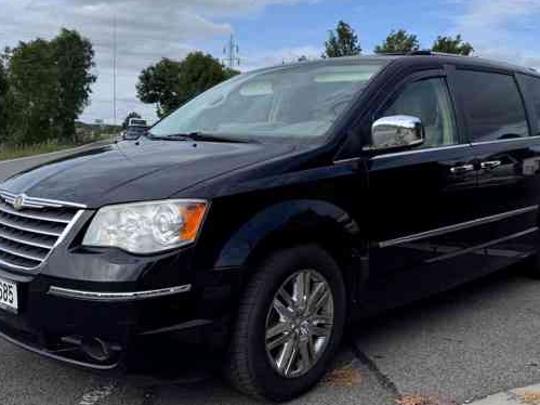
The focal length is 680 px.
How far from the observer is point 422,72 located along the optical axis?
14.2 feet

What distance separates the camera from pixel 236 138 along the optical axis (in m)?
3.90

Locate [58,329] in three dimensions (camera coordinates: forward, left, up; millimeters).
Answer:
(3023, 904, -542)

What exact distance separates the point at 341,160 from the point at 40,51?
58639 mm

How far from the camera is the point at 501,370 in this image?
3.76 m

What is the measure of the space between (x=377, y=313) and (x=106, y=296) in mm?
1660

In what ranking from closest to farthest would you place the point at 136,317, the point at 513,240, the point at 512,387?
the point at 136,317
the point at 512,387
the point at 513,240

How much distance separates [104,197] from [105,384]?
45.2 inches

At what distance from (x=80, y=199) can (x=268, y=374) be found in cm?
117

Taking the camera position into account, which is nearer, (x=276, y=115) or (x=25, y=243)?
(x=25, y=243)

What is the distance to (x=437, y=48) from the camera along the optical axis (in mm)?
30468

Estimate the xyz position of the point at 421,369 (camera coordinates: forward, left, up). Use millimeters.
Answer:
(3803, -836, -918)

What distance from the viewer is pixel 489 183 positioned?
15.3 feet

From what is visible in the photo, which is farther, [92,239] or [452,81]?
[452,81]

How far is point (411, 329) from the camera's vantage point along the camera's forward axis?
4.50m

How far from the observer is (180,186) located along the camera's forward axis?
9.96 feet

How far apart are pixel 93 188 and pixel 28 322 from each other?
2.12 ft

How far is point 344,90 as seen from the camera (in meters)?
3.98

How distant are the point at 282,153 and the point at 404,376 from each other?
1.38m

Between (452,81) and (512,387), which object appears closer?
(512,387)

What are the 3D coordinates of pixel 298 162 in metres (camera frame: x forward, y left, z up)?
(3.37, -0.14, 0.20)

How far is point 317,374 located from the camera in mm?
3513

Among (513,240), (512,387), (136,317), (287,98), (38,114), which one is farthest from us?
(38,114)
